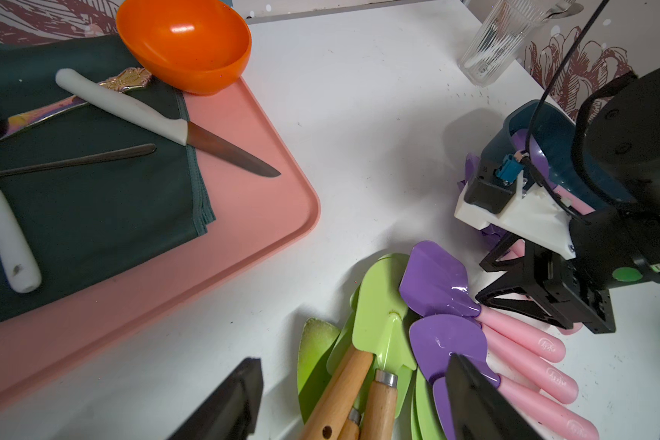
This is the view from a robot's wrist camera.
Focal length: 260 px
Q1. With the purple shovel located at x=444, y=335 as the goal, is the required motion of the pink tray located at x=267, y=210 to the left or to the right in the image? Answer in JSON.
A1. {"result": "right"}

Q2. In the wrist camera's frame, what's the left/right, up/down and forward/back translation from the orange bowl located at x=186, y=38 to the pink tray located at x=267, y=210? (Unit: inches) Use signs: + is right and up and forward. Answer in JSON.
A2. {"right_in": 4, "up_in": -7, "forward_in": -1}

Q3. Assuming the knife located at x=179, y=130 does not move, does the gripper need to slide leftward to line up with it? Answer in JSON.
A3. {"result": true}

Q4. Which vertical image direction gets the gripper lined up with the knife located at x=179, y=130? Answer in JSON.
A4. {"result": "up"}

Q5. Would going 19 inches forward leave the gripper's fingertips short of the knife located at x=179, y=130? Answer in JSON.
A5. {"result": false}

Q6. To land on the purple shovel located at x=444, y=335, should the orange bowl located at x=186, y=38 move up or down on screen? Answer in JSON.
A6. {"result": "down"}

